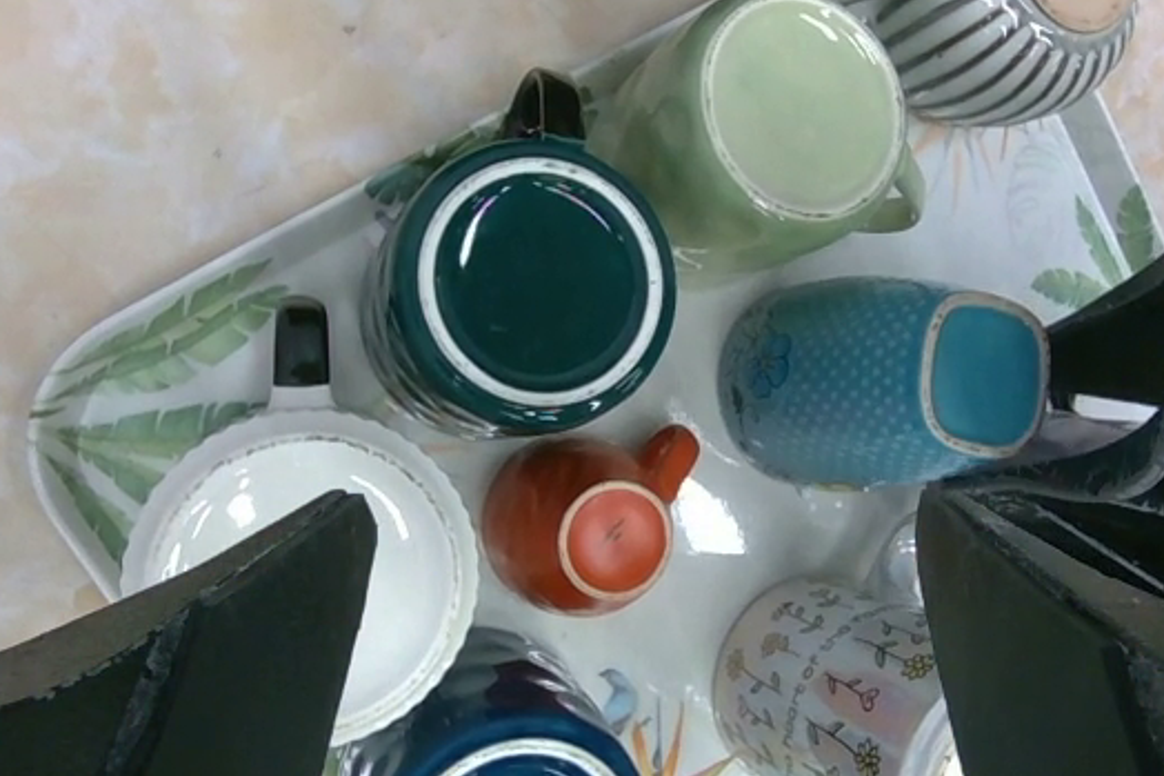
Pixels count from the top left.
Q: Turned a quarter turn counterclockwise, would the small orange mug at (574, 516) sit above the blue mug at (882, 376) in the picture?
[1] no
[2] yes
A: [1]
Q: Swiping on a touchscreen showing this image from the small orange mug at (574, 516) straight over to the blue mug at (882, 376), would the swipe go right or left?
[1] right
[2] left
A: [1]
